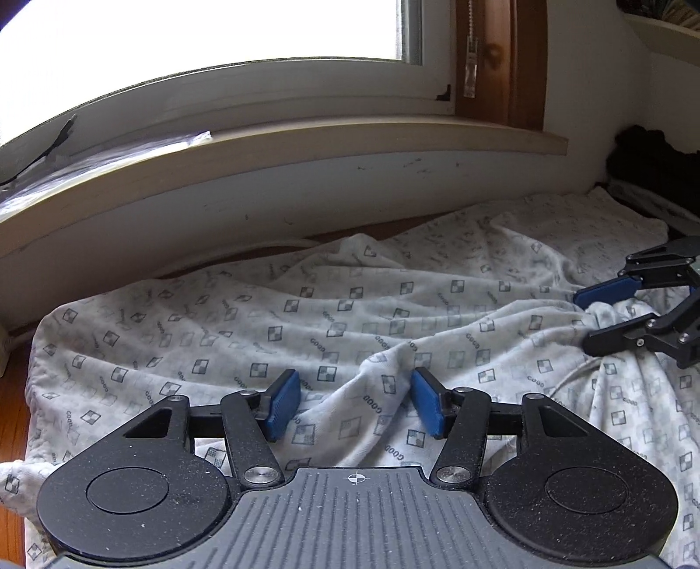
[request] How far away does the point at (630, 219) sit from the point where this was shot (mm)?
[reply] 399 millimetres
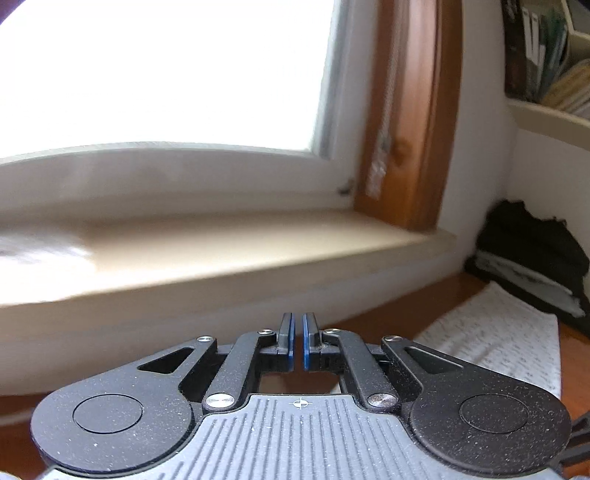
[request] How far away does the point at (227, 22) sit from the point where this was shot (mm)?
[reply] 231 millimetres
